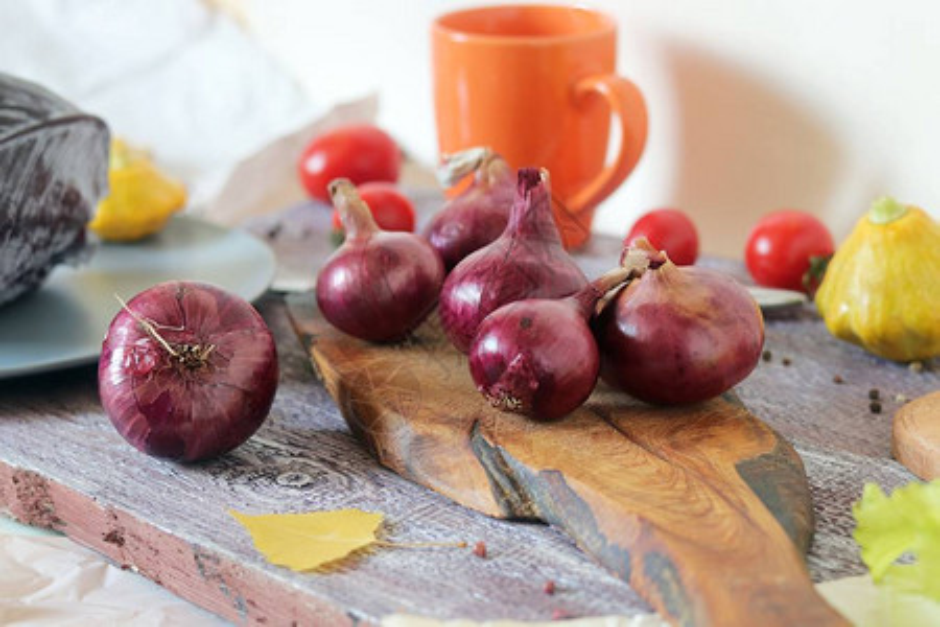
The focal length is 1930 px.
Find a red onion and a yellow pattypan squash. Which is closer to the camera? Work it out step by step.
Red onion: at (510, 264), depth ≈ 76.8 cm
Yellow pattypan squash: at (134, 197), depth ≈ 94.7 cm
Comparison: 76.8 < 94.7
Answer: red onion
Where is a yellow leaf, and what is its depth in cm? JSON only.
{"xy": [310, 536], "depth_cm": 71.2}
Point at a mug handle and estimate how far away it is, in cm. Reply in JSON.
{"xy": [629, 136], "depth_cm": 95.5}
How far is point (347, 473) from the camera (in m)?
0.76
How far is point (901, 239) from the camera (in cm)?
82.0
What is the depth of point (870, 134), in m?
0.98
